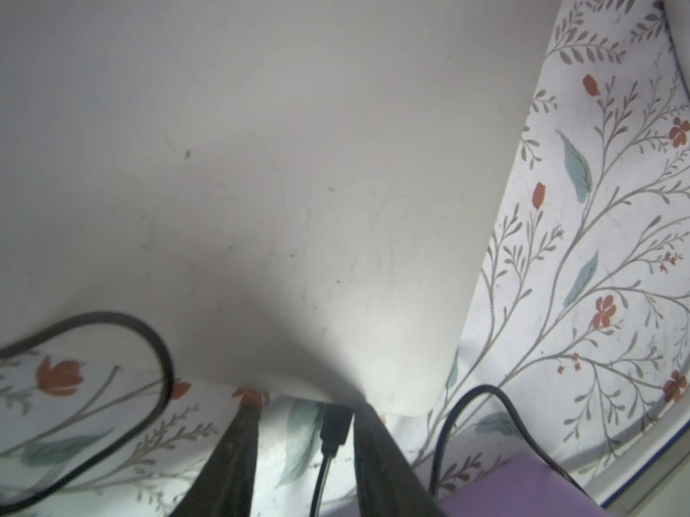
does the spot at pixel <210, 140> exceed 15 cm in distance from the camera No.
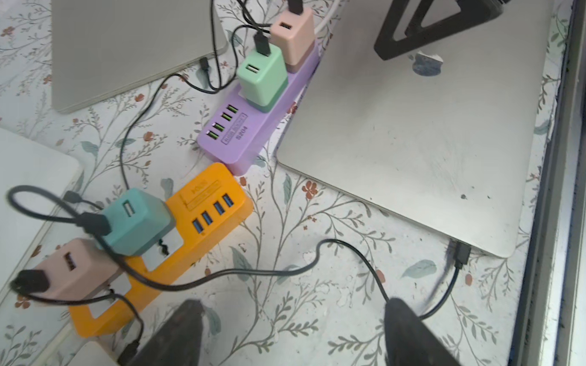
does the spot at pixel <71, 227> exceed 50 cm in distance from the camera No.
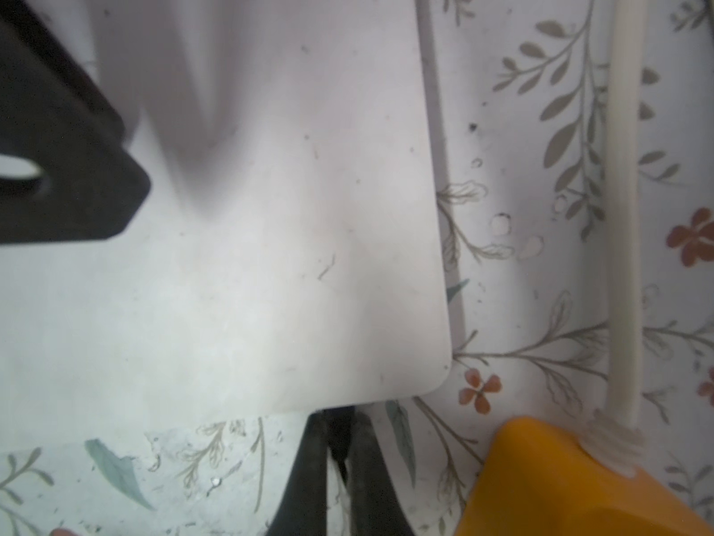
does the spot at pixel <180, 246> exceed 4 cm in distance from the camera Yes.
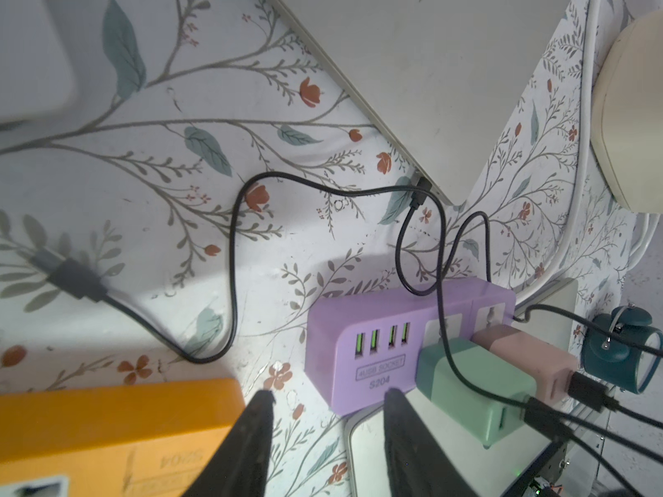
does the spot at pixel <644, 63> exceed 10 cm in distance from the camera Yes.
